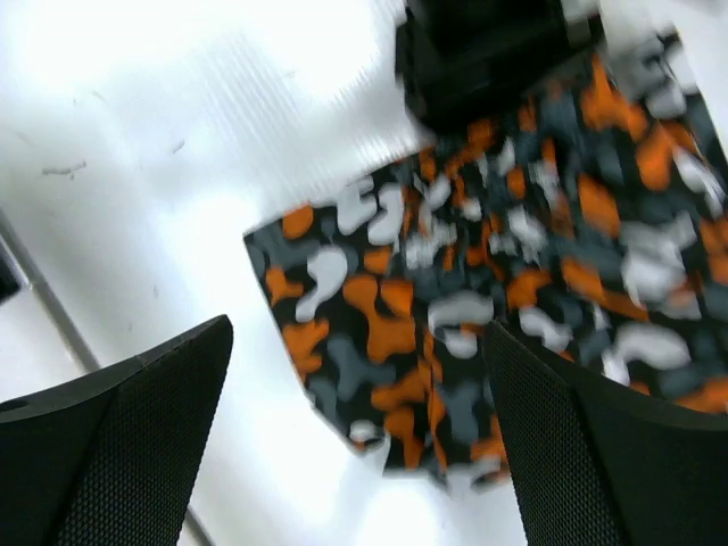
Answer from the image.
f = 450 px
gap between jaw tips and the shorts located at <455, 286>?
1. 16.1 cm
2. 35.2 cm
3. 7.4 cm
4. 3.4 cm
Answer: 1
